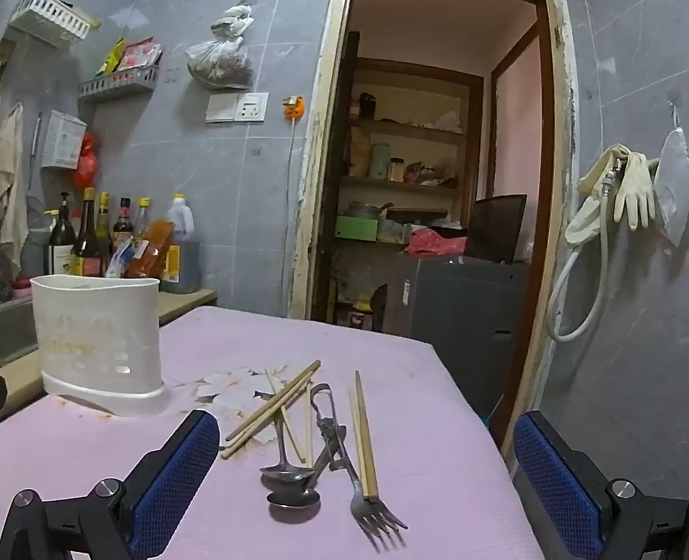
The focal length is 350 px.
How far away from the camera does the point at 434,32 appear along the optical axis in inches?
71.62

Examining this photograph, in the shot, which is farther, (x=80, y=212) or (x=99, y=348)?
(x=80, y=212)

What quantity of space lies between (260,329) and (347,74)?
4.873ft

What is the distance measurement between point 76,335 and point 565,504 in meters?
0.379

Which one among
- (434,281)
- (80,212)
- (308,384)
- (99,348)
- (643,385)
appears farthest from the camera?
(434,281)

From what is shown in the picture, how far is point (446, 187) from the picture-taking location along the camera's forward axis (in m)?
2.083

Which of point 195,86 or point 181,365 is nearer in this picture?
point 181,365

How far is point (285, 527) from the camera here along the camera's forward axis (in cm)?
18.4

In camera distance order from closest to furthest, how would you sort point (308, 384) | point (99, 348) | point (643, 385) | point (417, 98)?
1. point (99, 348)
2. point (308, 384)
3. point (643, 385)
4. point (417, 98)

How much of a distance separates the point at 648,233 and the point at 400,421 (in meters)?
0.762

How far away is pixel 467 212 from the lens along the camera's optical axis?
6.534 feet

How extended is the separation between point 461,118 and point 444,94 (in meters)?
0.214

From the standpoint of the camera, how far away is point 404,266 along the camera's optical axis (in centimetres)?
142.3

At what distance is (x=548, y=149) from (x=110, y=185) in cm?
134.5

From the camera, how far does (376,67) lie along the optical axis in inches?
77.23

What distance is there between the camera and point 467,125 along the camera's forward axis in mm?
1959

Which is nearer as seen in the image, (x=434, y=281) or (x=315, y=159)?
(x=315, y=159)

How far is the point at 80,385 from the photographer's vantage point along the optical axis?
0.275m

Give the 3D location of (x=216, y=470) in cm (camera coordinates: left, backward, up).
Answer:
(10.2, -23.1, -14.5)

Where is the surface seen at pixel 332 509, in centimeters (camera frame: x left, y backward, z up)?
(1.0, -20.6, -15.8)

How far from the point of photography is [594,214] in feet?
2.344

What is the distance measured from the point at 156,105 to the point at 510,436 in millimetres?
1523

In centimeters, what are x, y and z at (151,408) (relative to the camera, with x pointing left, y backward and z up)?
(19.3, -29.1, -12.1)
